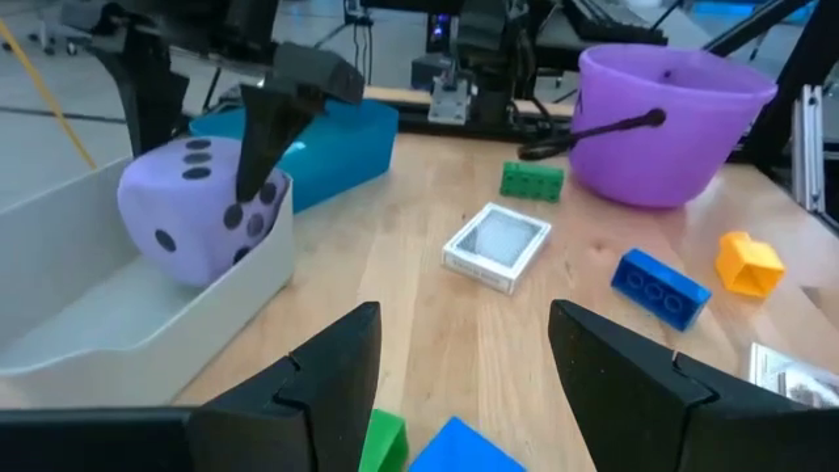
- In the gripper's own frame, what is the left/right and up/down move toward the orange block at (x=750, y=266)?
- right: 0.254 m, down: 0.080 m
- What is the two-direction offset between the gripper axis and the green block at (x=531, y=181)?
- right: 0.103 m, down: 0.039 m
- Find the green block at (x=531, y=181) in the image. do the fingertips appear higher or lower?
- lower
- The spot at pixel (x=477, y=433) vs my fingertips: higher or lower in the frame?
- lower
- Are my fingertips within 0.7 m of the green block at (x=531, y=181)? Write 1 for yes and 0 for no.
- 1
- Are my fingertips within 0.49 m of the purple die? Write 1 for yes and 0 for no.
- 1
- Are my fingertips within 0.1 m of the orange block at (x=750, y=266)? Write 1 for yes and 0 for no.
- 0
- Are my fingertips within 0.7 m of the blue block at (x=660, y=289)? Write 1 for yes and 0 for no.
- 1
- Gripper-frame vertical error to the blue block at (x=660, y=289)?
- down: 0.088 m
